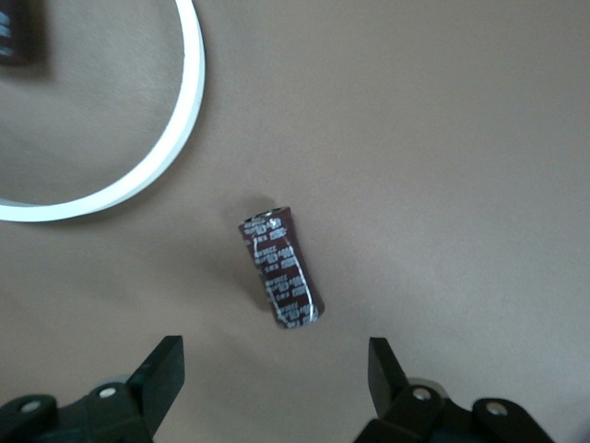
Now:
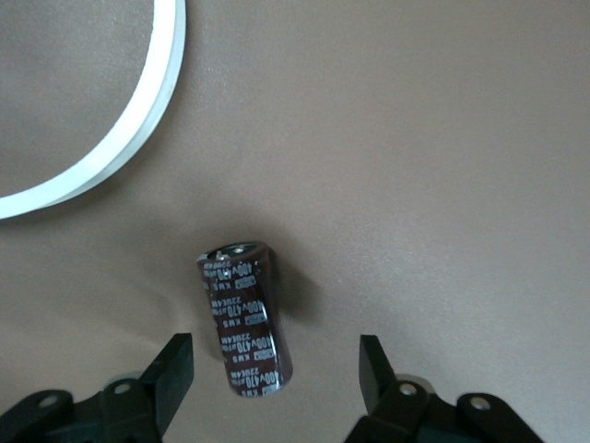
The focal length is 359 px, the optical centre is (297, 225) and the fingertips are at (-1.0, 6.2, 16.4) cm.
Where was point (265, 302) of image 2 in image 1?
[295, 247]
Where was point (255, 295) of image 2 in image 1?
[286, 243]
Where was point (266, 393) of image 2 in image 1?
[306, 322]
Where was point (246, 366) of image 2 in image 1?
[288, 302]
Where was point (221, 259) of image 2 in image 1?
[257, 219]
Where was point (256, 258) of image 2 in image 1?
[284, 214]
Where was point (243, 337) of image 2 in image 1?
[282, 278]
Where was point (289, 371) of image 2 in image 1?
[321, 304]
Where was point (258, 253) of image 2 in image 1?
[284, 210]
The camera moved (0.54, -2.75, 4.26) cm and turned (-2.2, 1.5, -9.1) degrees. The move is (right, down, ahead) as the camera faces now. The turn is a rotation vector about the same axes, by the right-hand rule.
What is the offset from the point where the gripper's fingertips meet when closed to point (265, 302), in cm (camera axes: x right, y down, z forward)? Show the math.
In image 1: (295, 247)
Lens distortion: small
Corrected for the turn = (295, 247) rotated by (2.2, -1.5, 9.1) degrees = (283, 232)
Parallax in y = 232 - 302 = -70 px
Pixels from centre = 232 - 225 = 7 px
Depth = (focal length · move down - pixels from centre · move ahead) / parallax = (359 · (-2.75) - 7 · 4.26) / (-70) = (-987.25 - 29.82) / (-70) = -1017.07 / (-70) = 14.5 cm
Right of the camera = (x - centre x) · depth / focal length = (265 - 297) · 14.5 / 359 = -1.3 cm
Down from the camera = (y - centre y) · depth / focal length = (302 - 225) · 14.5 / 359 = 3.1 cm
From the fingertips = (right, down, depth) - fingertips = (-1.3, 3.1, 14.5) - (-1.0, 6.2, 16.4) = (-0.3, -3.1, -1.9) cm
Would the fingertips close on that exact spot? no
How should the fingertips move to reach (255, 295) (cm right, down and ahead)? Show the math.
In image 1: (286, 243)
Lens distortion: small
Corrected for the turn = (286, 243) rotated by (2.2, -1.5, 9.1) degrees = (275, 227)
Parallax in y = 227 - 295 = -68 px
Pixels from centre = 227 - 225 = 2 px
Depth = (focal length · move down - pixels from centre · move ahead) / parallax = (359 · (-2.75) - 2 · 4.26) / (-68) = (-987.25 - 8.52) / (-68) = -995.77 / (-68) = 14.6 cm
Right of the camera = (x - centre x) · depth / focal length = (255 - 297) · 14.6 / 359 = -1.7 cm
Down from the camera = (y - centre y) · depth / focal length = (295 - 225) · 14.6 / 359 = 2.8 cm
From the fingertips = (right, down, depth) - fingertips = (-1.7, 2.8, 14.6) - (-1.0, 6.2, 16.4) = (-0.7, -3.4, -1.8) cm
Would the fingertips close on that exact spot? no
